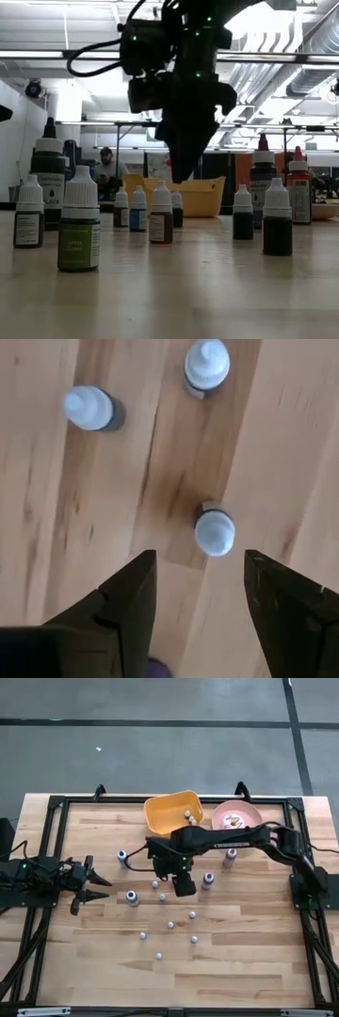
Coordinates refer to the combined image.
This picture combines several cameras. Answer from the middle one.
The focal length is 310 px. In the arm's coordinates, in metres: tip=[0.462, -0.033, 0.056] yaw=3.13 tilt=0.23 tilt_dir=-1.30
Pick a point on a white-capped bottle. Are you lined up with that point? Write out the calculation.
White-capped bottle: pixel (215, 530)
Going straight down, the gripper lands at: (203, 550)
Error right in the image ≈ 0.005 m
Error up in the image ≈ 0.008 m
Image right, in the arm's axes = (cos(yaw), sin(yaw)) = (cos(3.13), sin(3.13)) = (-1.000, 0.012)
Image up, in the arm's axes = (-sin(yaw), cos(yaw)) = (-0.012, -1.000)
Move = error right × image right + error up × image up = 0.005 × (-1.000, 0.012) + 0.008 × (-0.012, -1.000) = (-0.005, -0.008) m
Goal = tip + move = (0.462, -0.033) + (-0.005, -0.008) = (0.457, -0.041) m
Length of the move = √((-0.005)² + (-0.008)²) = 0.009 m
Lined up (within 0.02 m)? 0.009 < 0.02, so yes
